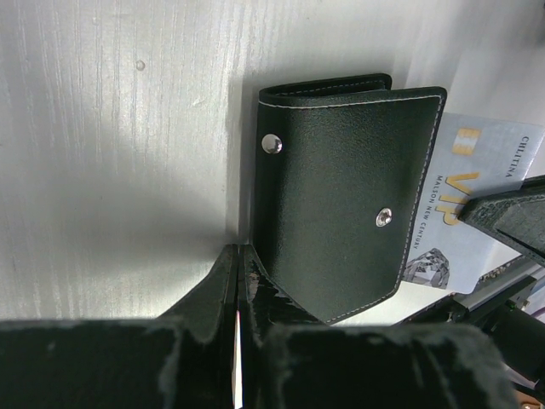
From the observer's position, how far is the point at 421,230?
0.183 meters

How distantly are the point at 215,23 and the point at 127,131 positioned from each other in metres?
0.041

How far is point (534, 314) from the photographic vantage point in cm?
63.6

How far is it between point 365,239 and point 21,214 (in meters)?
0.126

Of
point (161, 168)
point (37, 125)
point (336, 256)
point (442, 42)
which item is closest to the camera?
point (37, 125)

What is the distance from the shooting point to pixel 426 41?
16.9 centimetres

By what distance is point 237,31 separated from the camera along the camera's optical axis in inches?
4.38

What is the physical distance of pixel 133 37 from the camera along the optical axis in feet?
0.307

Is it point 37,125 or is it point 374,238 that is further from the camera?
point 374,238

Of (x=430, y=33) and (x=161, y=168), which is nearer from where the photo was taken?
(x=161, y=168)

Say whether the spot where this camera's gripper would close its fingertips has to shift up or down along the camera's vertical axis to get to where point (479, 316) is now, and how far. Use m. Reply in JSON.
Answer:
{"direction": "down", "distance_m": 0.105}

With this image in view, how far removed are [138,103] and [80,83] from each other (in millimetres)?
16

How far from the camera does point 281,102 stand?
0.117 m

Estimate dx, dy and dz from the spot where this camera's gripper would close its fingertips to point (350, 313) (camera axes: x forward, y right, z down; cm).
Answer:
(2.8, 5.0, 3.2)

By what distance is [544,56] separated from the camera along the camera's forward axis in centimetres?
25.0

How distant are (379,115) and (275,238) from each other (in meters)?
0.058

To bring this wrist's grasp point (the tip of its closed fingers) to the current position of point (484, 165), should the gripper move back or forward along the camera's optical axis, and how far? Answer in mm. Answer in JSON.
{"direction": "forward", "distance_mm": 19}

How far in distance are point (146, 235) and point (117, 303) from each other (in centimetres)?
2.8

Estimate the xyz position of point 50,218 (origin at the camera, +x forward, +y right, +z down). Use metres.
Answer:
(0.100, -0.063, 0.004)

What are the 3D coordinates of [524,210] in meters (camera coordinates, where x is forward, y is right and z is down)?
(0.164, 0.107, 0.002)

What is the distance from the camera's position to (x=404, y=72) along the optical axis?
6.66 inches

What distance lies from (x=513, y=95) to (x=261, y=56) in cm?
20.5

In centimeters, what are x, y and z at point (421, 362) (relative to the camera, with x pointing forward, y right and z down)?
(3.2, 1.2, 1.3)

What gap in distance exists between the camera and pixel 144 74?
99 millimetres

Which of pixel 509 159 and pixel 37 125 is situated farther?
pixel 509 159

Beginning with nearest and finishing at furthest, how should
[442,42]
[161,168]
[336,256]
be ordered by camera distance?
[161,168] < [336,256] < [442,42]

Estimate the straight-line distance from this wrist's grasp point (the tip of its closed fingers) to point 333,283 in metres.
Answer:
0.045
